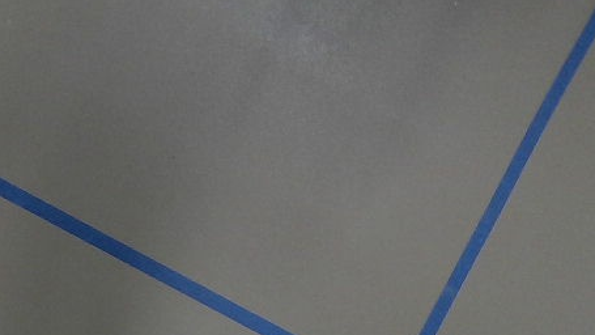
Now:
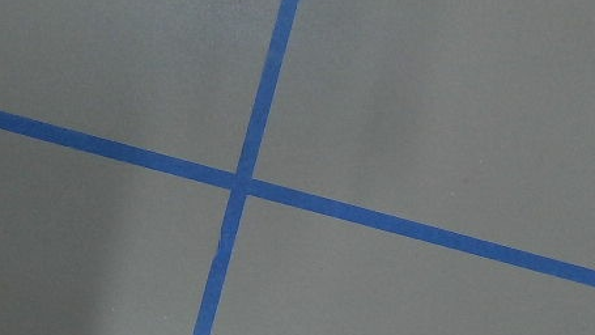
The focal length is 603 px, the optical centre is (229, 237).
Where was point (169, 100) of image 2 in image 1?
[349, 308]
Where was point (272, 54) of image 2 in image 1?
[448, 288]
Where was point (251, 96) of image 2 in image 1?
[421, 320]
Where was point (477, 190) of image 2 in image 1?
out of view
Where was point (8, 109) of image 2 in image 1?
[208, 285]
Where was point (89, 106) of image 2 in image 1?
[279, 298]
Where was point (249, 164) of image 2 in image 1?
out of view
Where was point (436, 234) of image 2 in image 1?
out of view
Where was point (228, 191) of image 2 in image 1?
out of view
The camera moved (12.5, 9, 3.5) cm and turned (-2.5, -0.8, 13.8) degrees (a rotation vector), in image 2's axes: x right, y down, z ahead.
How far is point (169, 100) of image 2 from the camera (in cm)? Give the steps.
Same point in image 1: (349, 308)
Lens distortion: small
Corrected for the turn = (349, 308) rotated by (2.5, 0.8, -13.8) degrees = (368, 250)
Parallax in x = 368 - 169 = 199 px
Pixels from centre = 368 - 229 = 139 px
Depth = (focal length · move right - pixels from centre · move ahead) / parallax = (603 · 12.5 - 139 · 3.5) / 199 = (7537.5 - 486.5) / 199 = 7051 / 199 = 35.4 cm
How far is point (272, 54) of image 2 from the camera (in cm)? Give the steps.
Same point in image 1: (448, 288)
Lens distortion: small
Corrected for the turn = (448, 288) rotated by (2.5, 0.8, -13.8) degrees = (460, 207)
Parallax in x = 460 - 272 = 188 px
Pixels from centre = 460 - 229 = 231 px
Depth = (focal length · move right - pixels from centre · move ahead) / parallax = (603 · 12.5 - 231 · 3.5) / 188 = (7537.5 - 808.5) / 188 = 6729 / 188 = 35.8 cm
